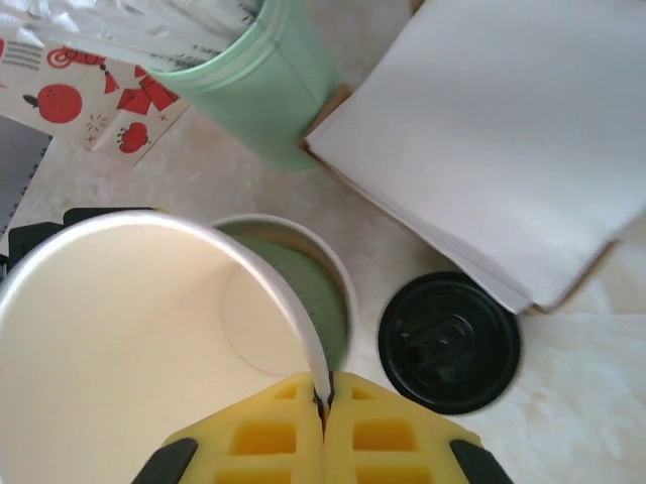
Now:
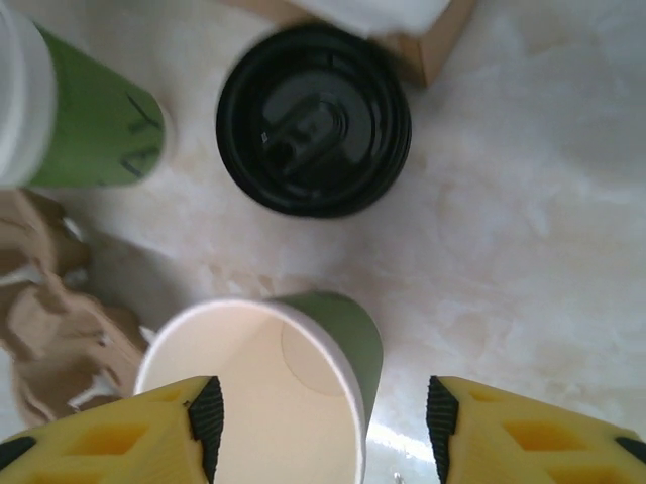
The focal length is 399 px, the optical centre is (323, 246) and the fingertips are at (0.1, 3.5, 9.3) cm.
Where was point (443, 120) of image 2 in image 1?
[541, 345]
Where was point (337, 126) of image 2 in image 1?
[464, 346]
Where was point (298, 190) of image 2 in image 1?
[421, 381]
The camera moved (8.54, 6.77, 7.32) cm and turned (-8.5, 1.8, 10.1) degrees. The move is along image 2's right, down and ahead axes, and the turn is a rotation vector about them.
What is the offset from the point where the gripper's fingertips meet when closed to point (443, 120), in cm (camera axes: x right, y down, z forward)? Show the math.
Match in image 1: (541, 345)
Lens distortion: small
With the camera's turn undone = (541, 345) rotated by (8.5, -1.8, -10.1) degrees = (530, 246)
Shift in y = 246 - 120 = 126 px
Pixels from centre = 246 - 246 = 0 px
Depth = (focal length · move down - pixels from centre · move ahead) / shift = (399 · 6.77 - 0 · 7.32) / 126 = (2701.23 - 0) / 126 = 2701.23 / 126 = 21.4 cm
Right of the camera = (x - centre x) · depth / focal length = (443 - 323) · 21.4 / 399 = 6.4 cm
Down from the camera = (y - centre y) · depth / focal length = (120 - 246) · 21.4 / 399 = -6.8 cm
Offset = (right, down, depth) - fingertips = (6.4, -6.8, 21.4) - (0.1, 3.5, 9.3) = (6.3, -10.3, 12.1) cm
Between the fingers? no
